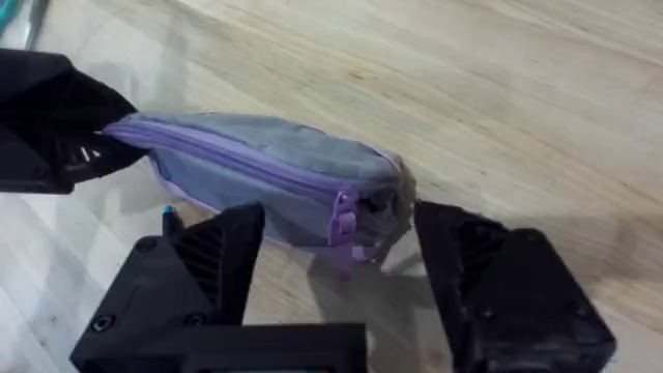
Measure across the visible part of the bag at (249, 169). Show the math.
Physical size ≈ 19.7 cm
Edges: (108, 125), (395, 216)
Size in pixels = sqrt((395 - 108)^2 + (216 - 125)^2) = 301 px
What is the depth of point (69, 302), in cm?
37.4
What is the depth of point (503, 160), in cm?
24.6
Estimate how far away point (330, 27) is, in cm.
31.3
